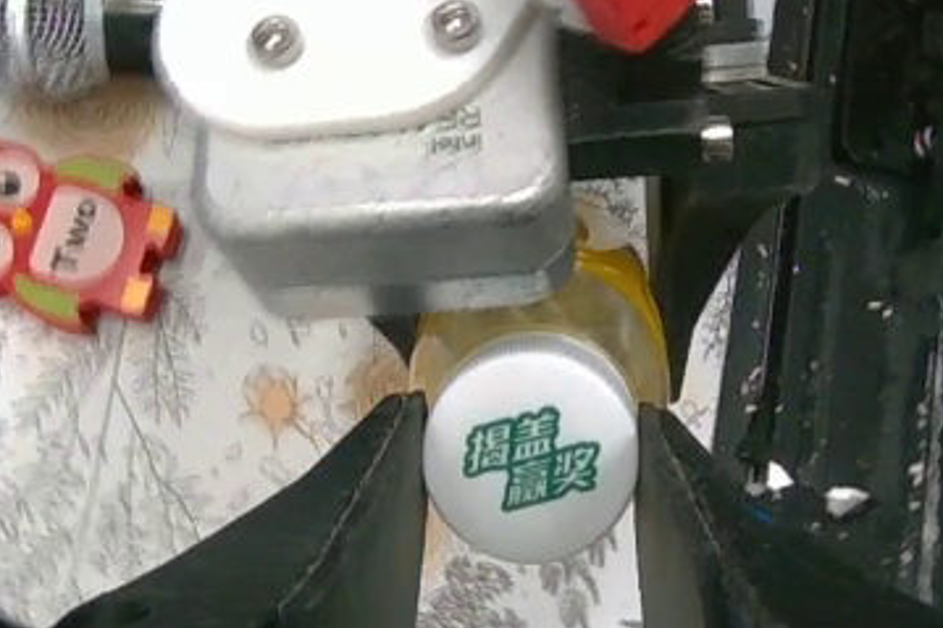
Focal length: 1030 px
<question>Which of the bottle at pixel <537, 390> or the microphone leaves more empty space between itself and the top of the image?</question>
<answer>The bottle</answer>
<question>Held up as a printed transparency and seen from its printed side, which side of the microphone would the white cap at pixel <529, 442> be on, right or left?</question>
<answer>Right</answer>
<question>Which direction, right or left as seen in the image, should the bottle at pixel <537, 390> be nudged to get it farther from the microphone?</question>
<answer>Right</answer>
